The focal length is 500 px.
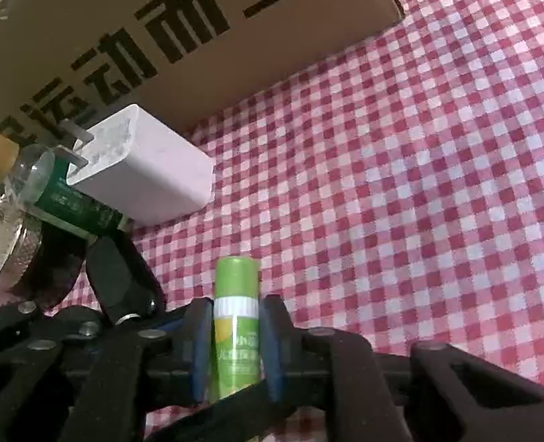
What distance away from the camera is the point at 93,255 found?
0.218 metres

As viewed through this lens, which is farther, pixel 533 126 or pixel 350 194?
pixel 350 194

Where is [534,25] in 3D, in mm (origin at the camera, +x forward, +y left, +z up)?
(146, -91, 65)

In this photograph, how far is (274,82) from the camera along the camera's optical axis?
0.212m

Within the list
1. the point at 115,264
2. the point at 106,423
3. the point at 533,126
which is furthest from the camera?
the point at 115,264

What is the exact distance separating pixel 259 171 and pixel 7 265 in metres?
0.130

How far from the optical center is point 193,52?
0.193 m

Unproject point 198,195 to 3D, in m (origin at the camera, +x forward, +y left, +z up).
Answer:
(0.203, 0.030, 0.011)

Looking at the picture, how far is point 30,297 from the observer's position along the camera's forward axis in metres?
0.239

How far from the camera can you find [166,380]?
89mm

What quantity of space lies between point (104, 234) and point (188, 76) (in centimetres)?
8.5

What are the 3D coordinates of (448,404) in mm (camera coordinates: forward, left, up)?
(71, -28, -29)

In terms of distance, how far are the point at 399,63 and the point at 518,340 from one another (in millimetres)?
107

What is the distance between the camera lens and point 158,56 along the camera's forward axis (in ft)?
0.632

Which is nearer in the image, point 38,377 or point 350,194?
point 38,377

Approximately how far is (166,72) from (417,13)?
0.106 meters

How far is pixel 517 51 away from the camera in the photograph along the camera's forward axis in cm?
14.7

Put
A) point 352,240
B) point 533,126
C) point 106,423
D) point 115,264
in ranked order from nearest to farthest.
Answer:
point 106,423 → point 533,126 → point 352,240 → point 115,264

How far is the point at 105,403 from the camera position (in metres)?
0.070

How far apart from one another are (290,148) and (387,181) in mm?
46

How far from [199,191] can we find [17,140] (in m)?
0.107

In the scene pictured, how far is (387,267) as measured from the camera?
0.149 meters
